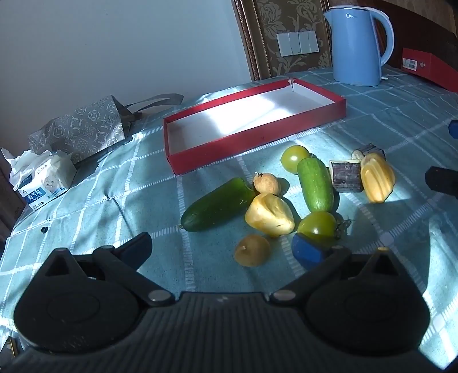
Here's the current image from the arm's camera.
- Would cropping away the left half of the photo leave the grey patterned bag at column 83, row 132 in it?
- No.
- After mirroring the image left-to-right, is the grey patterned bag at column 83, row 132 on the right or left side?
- Right.
